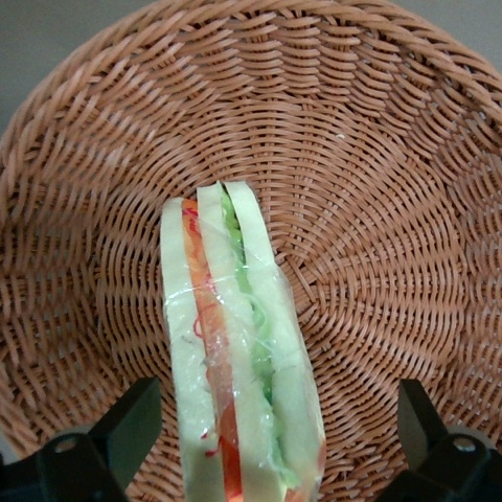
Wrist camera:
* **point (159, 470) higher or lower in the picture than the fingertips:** lower
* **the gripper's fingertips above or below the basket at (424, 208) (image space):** below
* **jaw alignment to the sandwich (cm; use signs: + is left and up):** [1.3, 1.9]
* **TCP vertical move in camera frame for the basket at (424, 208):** up
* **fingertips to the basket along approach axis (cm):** 7.6
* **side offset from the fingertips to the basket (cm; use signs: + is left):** -7.5
